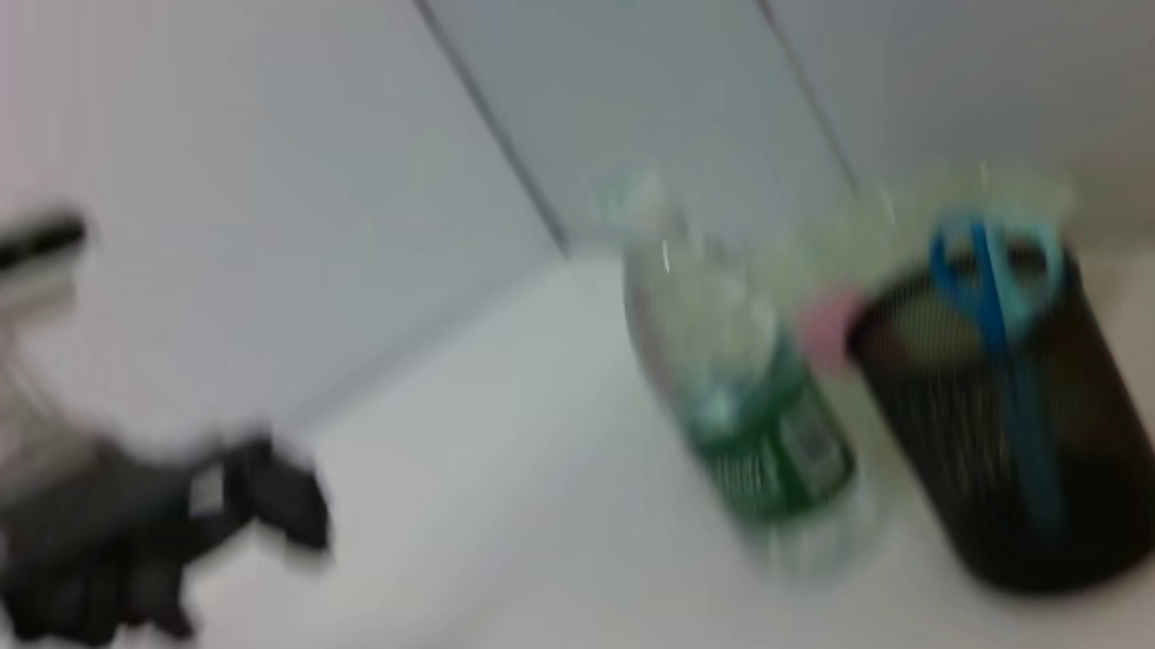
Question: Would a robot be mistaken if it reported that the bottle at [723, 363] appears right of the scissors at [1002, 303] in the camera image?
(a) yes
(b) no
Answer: a

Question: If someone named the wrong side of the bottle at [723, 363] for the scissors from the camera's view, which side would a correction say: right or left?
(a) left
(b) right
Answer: b

